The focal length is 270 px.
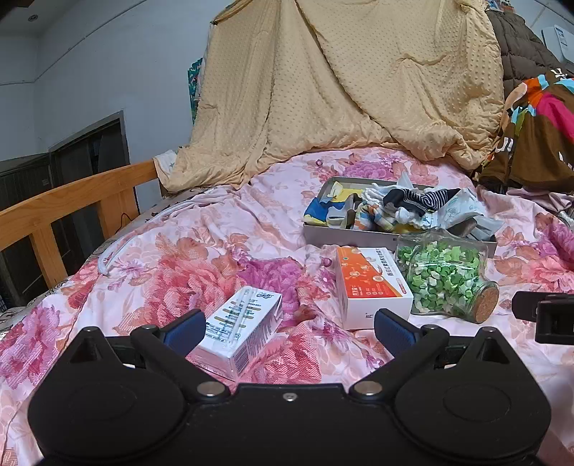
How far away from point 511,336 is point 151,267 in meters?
0.422

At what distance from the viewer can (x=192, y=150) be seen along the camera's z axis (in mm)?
791

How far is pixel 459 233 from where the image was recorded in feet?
1.235

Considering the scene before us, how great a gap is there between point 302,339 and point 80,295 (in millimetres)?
237

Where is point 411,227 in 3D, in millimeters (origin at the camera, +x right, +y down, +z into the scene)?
(208, -34, 430)

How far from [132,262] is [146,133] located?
1.295m

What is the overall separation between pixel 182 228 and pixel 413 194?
382mm

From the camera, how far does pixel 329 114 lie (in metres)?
0.756

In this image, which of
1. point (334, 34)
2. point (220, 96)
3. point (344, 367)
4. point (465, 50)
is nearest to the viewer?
point (344, 367)

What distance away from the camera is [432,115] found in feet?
2.431

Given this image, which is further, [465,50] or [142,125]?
[142,125]

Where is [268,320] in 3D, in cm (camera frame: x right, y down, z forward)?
(-2.2, 7.7, 27.5)

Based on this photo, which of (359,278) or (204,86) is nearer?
(359,278)

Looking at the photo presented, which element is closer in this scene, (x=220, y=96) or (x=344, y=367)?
(x=344, y=367)

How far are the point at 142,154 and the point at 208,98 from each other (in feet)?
1.908

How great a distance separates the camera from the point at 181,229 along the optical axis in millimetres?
378

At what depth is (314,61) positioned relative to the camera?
822mm

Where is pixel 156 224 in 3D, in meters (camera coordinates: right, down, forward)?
(-0.226, -0.039, 0.415)

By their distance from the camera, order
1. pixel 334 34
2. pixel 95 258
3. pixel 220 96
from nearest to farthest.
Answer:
pixel 95 258 → pixel 334 34 → pixel 220 96

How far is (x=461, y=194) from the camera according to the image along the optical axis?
1.244ft

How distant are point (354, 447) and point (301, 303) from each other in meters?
0.239

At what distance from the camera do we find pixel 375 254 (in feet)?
1.176

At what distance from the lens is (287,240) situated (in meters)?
0.494
